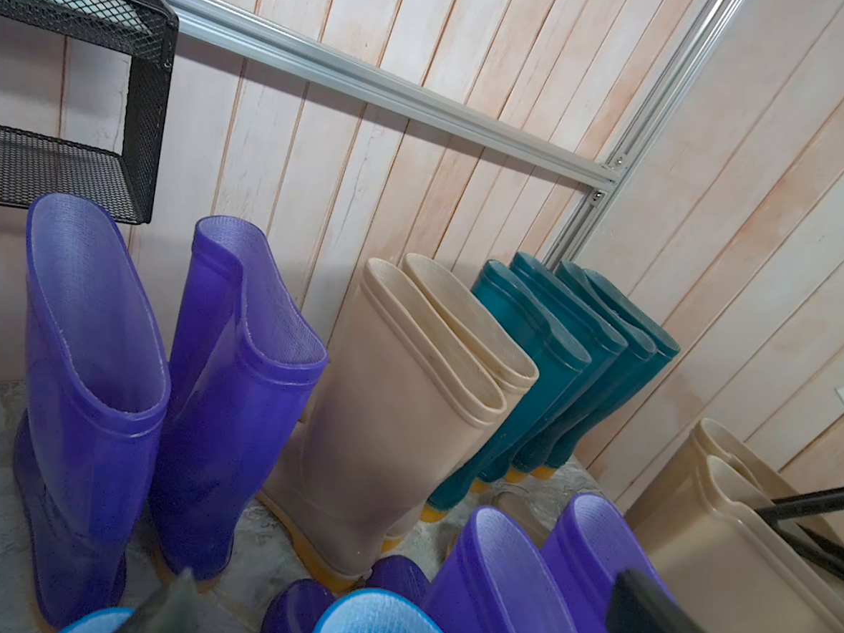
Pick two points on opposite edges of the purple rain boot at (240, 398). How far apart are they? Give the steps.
Actual size ≈ 26.6 cm
Endpoints: (205, 582), (270, 250)
Size in pixels = √((270 - 205)² + (582 - 250)²) = 338 px
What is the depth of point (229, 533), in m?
0.38
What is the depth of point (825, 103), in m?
0.63
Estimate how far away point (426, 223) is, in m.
0.70
